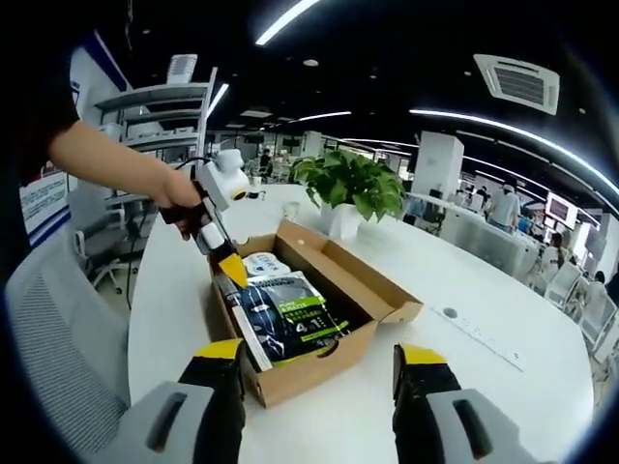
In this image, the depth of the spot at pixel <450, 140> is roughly 13.0 ft.
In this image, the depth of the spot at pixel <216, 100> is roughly 11.0 ft.
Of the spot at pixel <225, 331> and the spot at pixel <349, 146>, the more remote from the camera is the spot at pixel <349, 146>.
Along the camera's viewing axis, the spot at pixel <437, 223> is 12.9 ft out.
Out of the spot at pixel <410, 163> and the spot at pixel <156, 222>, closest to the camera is the spot at pixel <156, 222>.
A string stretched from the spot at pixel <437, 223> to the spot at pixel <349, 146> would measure 11.3 ft.
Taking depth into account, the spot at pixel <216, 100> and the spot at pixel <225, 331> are 17.1 ft apart.
